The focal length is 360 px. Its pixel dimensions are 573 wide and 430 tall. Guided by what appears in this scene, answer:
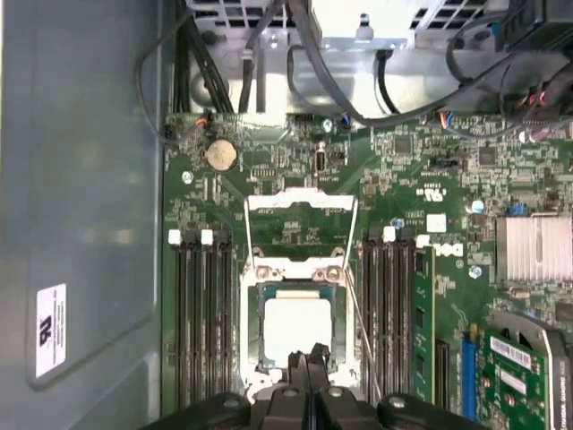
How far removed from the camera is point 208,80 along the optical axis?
25.2 cm

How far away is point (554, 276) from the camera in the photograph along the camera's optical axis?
23.2cm

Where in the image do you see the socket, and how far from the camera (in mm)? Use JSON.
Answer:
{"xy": [252, 336], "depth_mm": 236}

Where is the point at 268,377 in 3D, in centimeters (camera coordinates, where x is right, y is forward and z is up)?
(-1.1, 23.3, -10.4)

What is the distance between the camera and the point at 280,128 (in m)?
0.243

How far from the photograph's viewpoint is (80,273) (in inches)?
5.79

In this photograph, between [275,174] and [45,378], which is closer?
[45,378]

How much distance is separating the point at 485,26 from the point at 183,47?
0.705 ft

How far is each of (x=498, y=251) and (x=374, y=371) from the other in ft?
0.381

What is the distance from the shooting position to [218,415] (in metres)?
0.095

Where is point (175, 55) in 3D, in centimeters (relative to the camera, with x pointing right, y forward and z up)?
(-8.1, 25.7, 12.0)

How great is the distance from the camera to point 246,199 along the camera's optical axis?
237 millimetres

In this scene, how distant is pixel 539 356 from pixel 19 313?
0.729 feet

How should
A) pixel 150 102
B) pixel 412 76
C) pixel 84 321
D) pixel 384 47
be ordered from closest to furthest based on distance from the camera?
pixel 84 321 → pixel 384 47 → pixel 150 102 → pixel 412 76

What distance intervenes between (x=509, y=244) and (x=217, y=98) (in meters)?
0.222

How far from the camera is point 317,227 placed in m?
0.241

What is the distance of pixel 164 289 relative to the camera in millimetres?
238

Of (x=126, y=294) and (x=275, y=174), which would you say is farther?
(x=275, y=174)

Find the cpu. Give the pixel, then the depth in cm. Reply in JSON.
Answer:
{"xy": [294, 327], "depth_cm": 23.0}
